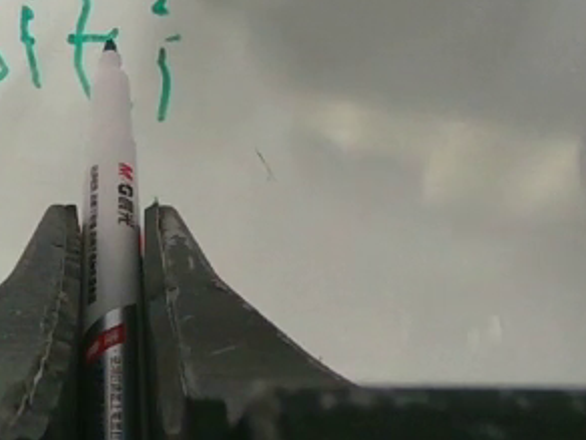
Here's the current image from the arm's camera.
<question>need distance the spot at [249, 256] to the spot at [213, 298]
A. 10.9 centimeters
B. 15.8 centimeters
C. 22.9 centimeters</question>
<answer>B</answer>
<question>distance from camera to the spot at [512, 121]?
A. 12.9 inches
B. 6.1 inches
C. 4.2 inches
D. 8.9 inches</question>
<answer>D</answer>
